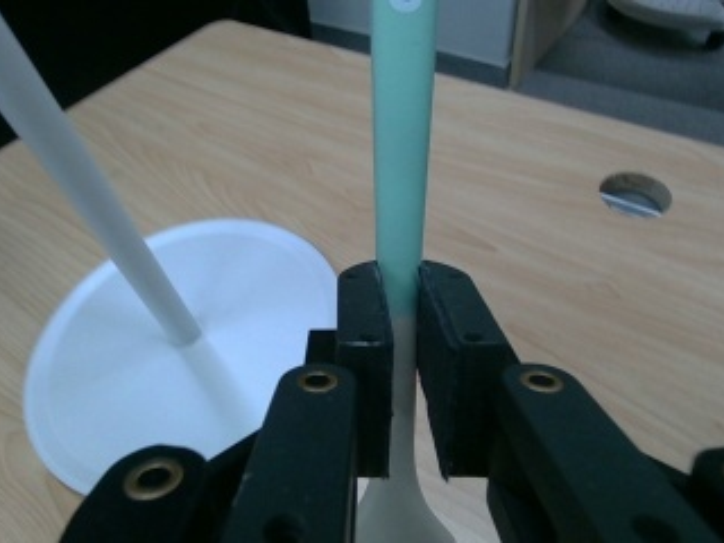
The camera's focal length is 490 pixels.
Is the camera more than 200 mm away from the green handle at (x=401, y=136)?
No.
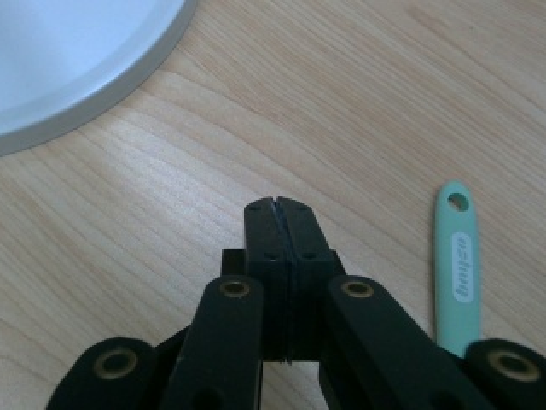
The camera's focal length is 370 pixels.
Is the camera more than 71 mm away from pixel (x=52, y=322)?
Yes.
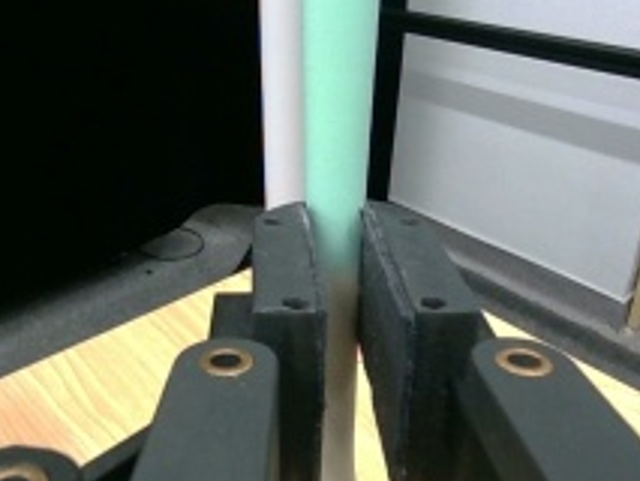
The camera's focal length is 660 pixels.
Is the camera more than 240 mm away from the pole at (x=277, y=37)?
No.
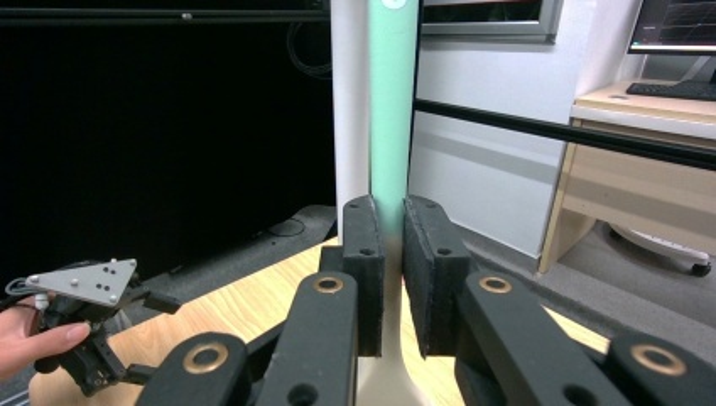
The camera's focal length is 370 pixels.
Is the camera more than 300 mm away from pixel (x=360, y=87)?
No.
